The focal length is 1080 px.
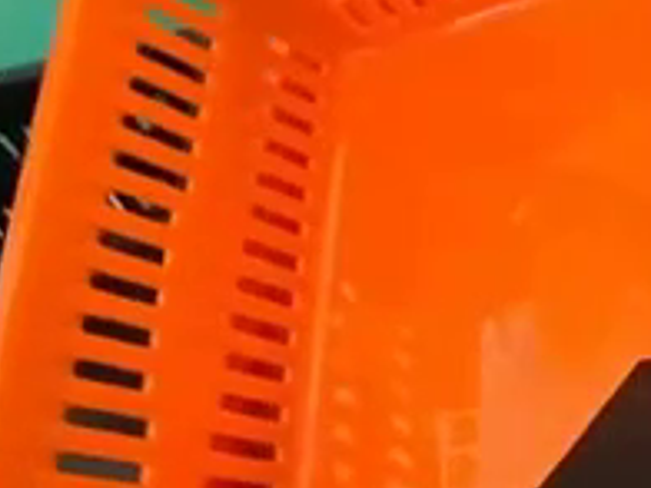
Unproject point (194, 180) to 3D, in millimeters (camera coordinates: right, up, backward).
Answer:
(-21, 11, -199)

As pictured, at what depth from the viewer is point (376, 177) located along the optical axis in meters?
0.208

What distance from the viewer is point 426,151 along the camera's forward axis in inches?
8.02

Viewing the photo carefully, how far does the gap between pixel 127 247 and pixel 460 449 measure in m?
0.064

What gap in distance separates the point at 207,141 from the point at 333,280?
3.3cm

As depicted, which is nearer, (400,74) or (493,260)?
(493,260)

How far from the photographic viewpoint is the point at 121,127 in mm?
193

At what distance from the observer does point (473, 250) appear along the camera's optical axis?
18.8cm

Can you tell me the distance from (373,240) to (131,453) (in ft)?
0.183

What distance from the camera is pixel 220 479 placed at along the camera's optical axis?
186 millimetres

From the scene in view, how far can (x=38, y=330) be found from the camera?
174 mm

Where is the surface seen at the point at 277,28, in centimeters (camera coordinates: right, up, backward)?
(-0.8, 4.2, -21.9)

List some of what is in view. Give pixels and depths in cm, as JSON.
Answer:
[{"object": "top orange-red basket", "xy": [393, 244], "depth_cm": 19.9}]

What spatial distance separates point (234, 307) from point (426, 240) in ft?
0.115

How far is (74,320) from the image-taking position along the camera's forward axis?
0.178m

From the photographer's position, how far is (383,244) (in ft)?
0.659
